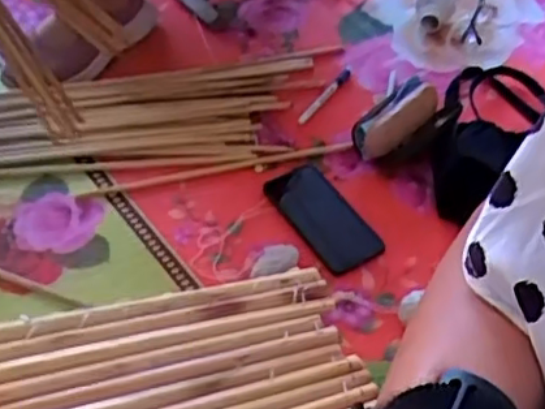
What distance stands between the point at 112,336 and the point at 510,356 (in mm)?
161

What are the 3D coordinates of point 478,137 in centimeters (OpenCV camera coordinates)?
(25.6, -8.4, 97.5)

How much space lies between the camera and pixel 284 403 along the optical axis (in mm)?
334

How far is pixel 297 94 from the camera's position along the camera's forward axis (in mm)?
1046

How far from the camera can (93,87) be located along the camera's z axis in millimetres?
999

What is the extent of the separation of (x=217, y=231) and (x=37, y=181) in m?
0.22

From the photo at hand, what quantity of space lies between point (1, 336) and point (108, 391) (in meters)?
0.04

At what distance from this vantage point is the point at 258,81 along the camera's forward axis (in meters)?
1.05

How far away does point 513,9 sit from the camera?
49.11 inches

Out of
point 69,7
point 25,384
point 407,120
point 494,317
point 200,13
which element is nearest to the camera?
point 25,384

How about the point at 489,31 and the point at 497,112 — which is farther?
the point at 489,31

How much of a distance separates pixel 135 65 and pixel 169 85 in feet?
0.16

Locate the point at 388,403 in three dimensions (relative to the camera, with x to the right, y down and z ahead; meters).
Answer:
(0.045, 0.077, 0.305)

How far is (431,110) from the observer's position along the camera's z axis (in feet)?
3.44

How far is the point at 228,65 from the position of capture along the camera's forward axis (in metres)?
1.05

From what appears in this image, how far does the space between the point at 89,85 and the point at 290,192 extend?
285mm

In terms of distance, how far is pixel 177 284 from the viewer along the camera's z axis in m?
0.89

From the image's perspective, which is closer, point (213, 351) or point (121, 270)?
point (213, 351)

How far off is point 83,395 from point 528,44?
103.4 centimetres

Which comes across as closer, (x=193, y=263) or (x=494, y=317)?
(x=494, y=317)

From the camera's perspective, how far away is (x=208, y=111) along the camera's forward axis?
1.01 meters

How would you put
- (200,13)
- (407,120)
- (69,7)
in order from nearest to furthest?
(69,7) < (407,120) < (200,13)

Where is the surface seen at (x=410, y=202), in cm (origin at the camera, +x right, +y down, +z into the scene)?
(17.1, -0.2, 97.1)
